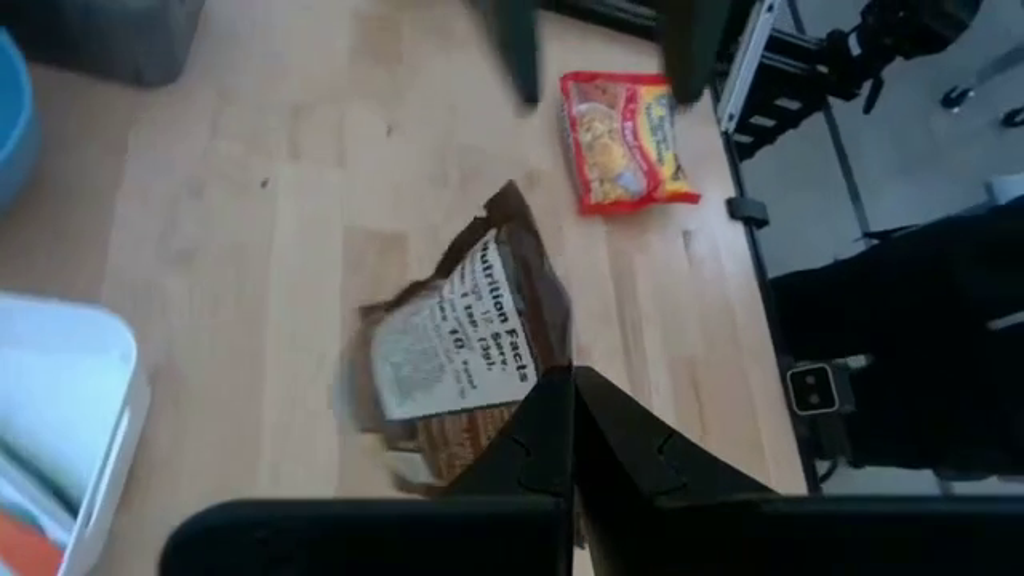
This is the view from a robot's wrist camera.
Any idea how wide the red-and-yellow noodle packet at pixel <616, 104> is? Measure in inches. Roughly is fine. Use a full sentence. The span of the red-and-yellow noodle packet at pixel <616, 104> from edge to edge is 4 in.
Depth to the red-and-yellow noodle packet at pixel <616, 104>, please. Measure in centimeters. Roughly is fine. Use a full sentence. The red-and-yellow noodle packet at pixel <616, 104> sits 49 cm from the camera.
